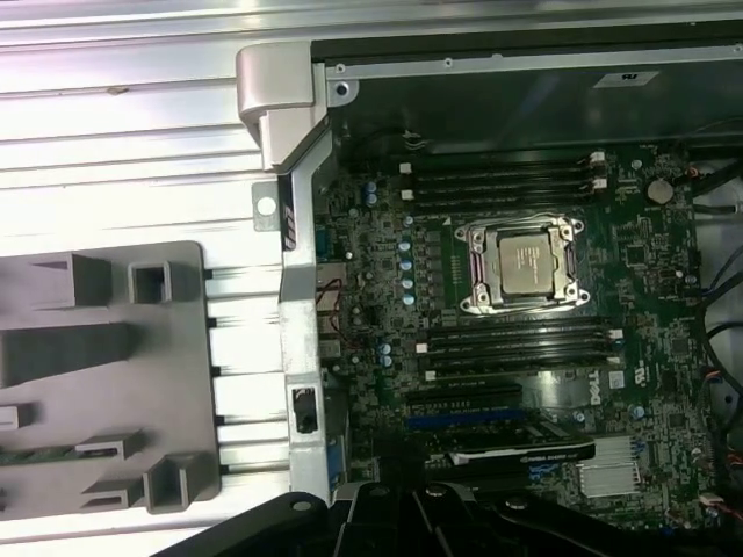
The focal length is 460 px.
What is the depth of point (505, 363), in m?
0.356
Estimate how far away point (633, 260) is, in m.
0.362
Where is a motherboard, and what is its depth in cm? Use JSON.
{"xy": [509, 296], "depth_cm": 35.4}
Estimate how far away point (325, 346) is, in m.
0.339
